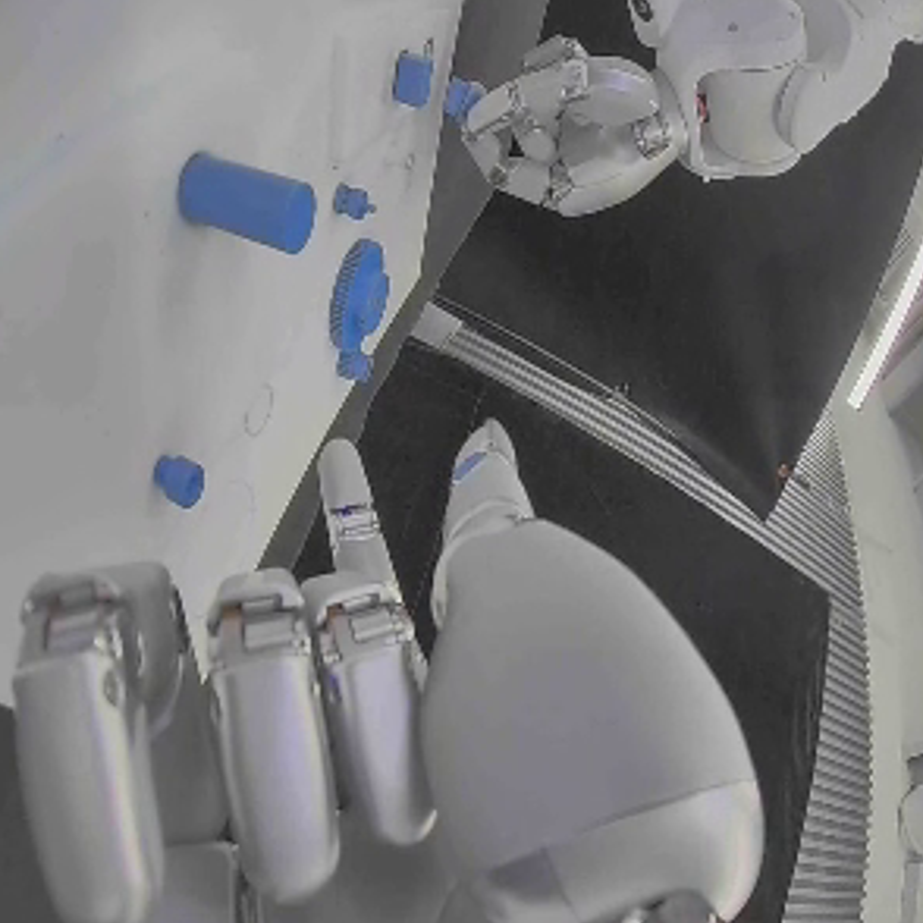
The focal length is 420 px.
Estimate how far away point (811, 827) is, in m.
0.84
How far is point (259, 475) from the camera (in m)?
0.22
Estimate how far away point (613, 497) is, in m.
0.98
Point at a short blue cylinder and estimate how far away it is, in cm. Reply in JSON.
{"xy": [265, 208], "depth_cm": 9.0}
